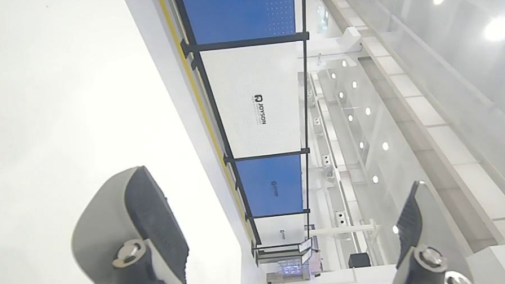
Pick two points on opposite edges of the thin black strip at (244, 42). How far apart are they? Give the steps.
True size ≈ 105.1 cm
Endpoints: (188, 49), (309, 35)
Size in pixels = √((309 - 188)² + (49 - 35)²) = 122 px
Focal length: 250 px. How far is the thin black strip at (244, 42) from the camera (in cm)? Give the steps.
Depth = focal length × true size / size in pixels = 250 × 105.1 / 122 = 215.4 cm
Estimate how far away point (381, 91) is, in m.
5.242
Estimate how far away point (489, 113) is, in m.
3.199
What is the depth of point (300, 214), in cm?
357.9
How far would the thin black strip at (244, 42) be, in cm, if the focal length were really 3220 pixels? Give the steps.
Depth = focal length × true size / size in pixels = 3220 × 105.1 / 122 = 2774.0 cm
